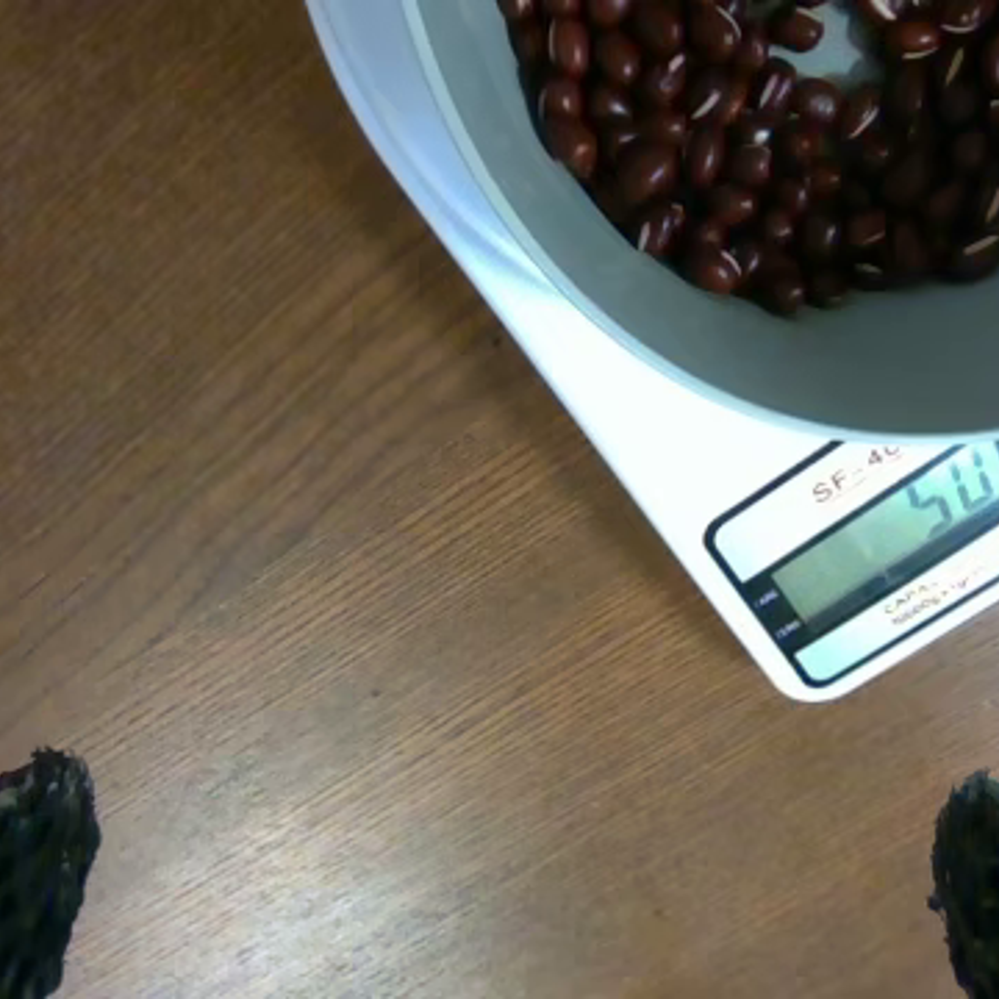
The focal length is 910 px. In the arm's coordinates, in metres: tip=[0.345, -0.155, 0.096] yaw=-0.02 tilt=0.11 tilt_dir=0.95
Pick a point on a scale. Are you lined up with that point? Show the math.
Scale: at (847, 542)
Where the gripper would land: (499, 481)
Gap right in the picture ≈ 0.070 m
Gap up in the picture ≈ -0.008 m
Picture right, in the arm's axes = (cos(yaw), sin(yaw)) = (cos(-0.02), sin(-0.02)) = (1.000, -0.020)
Picture up, in the arm's axes = (-sin(yaw), cos(yaw)) = (0.020, 1.000)
Move = gap right · picture right + gap up · picture up = 0.070 · (1.000, -0.020) + (-0.008) · (0.020, 1.000) = (0.070, -0.009) m
Goal = tip + move = (0.345, -0.155) + (0.070, -0.009) = (0.415, -0.164) m
Length of the move = √(0.070² + (-0.009)²) = 0.071 m
Lined up (within 0.02 m)? 0.071 ≥ 0.02, so no
